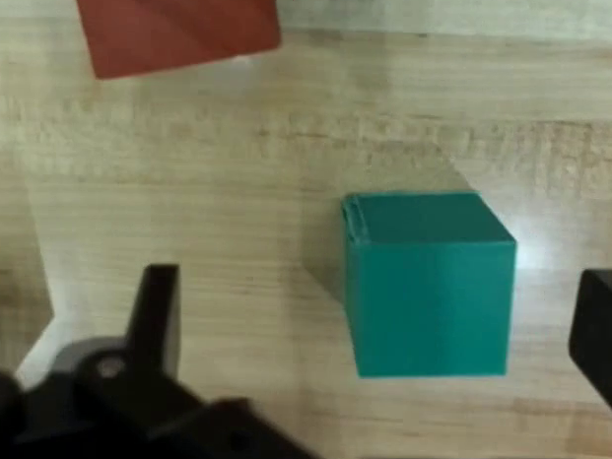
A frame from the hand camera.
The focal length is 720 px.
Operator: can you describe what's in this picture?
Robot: a green block sits on a light wood-grain surface, with part of a flat-looking red object at the top left. dark gripper parts show at the lower left and right edges.
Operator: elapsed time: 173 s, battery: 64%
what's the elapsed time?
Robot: 173 s
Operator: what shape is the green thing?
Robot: it's shaped like a cube.
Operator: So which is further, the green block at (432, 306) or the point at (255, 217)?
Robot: The point at (255, 217) sits farther back.
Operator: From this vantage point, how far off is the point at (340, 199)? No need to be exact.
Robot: 0.25 meters from the camera.
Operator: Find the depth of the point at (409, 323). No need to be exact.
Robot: Depth: 0.20 meters.
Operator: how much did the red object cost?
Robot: i can't tell its price from the photo.
